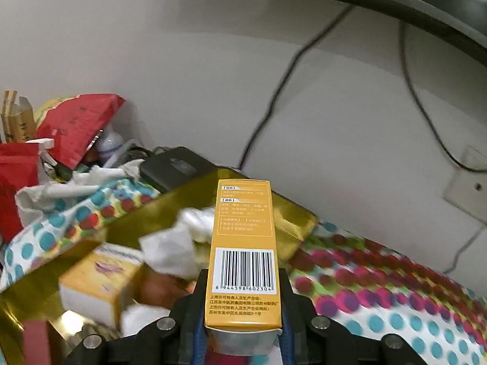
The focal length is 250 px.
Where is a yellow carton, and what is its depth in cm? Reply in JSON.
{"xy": [242, 291], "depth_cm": 9.2}
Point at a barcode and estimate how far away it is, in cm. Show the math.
Location: (242, 271)
Endpoints: (213, 270), (274, 271)
Span in pixels = sqrt((274 - 213)^2 + (271 - 270)^2) = 61 px
Physical span ≈ 2.5 cm
Depth = focal length * physical span / span in pixels = 250 * 2.5 / 61 = 10.2 cm
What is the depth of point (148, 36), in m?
0.343
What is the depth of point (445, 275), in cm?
31.0
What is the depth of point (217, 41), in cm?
30.5
